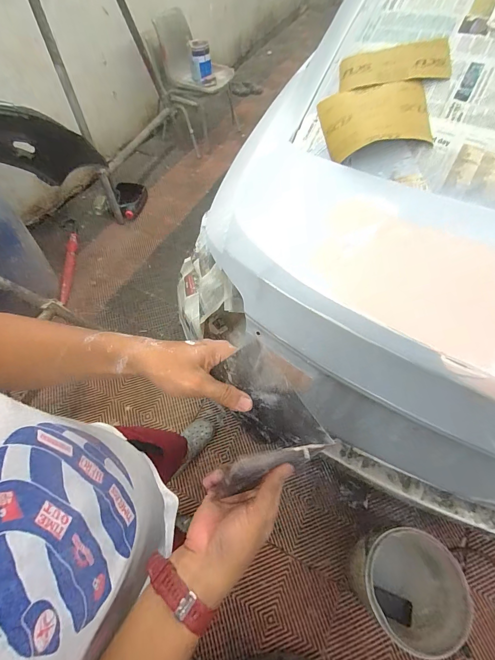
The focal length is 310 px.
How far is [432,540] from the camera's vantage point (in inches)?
37.13

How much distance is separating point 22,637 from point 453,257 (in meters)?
0.678

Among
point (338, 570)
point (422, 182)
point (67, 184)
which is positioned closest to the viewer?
point (422, 182)

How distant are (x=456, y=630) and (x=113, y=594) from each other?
1236mm

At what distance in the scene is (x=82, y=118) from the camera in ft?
6.386

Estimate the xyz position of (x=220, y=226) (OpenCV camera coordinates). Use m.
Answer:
(-0.058, -0.221, 0.659)

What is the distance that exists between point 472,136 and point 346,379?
559 mm

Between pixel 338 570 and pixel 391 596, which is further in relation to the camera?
pixel 338 570

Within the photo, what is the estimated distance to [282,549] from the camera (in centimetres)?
123.8

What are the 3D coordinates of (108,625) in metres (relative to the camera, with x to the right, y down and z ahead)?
(-0.147, 0.313, 0.327)

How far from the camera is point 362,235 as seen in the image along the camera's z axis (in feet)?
1.802

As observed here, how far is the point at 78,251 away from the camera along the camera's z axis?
198.0 centimetres

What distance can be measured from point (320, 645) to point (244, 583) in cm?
31.4

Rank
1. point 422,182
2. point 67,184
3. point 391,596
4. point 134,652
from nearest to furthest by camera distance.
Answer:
point 134,652 < point 422,182 < point 391,596 < point 67,184

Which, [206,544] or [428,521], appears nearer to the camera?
[206,544]

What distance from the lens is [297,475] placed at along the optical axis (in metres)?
1.381

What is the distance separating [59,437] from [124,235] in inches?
81.75

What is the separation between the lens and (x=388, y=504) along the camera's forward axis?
1275mm

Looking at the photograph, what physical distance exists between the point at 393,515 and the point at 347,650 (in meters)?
0.471

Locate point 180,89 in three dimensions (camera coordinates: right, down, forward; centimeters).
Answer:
(-50.1, -179.3, 230.0)

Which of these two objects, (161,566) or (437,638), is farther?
(437,638)

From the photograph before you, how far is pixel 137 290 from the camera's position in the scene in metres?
1.811

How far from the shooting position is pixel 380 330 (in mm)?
468
